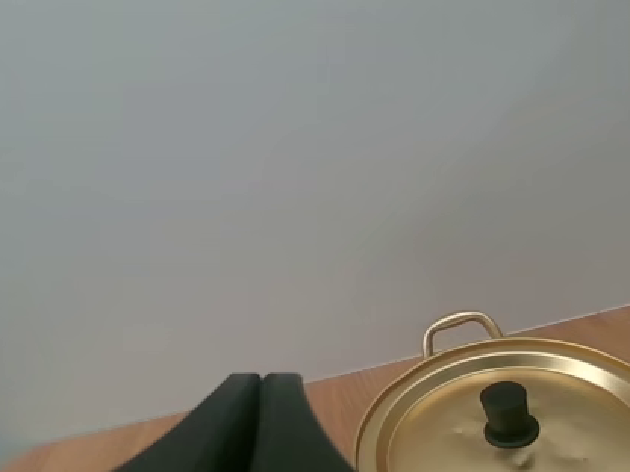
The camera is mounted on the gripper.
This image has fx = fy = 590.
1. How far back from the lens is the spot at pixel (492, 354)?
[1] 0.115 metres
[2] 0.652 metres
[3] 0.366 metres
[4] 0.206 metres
3
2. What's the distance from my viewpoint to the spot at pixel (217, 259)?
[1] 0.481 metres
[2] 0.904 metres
1
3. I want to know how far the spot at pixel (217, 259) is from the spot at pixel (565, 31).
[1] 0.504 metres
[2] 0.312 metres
2
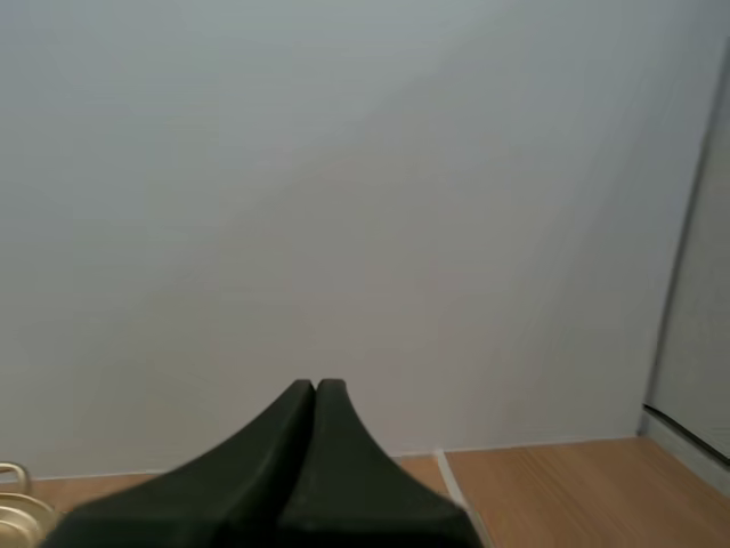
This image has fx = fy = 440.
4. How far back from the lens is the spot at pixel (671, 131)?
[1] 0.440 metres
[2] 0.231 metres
1
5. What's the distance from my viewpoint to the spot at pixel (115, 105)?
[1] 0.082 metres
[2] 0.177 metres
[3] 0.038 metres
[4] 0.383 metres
4
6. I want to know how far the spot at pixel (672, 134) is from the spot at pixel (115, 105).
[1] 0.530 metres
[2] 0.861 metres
1
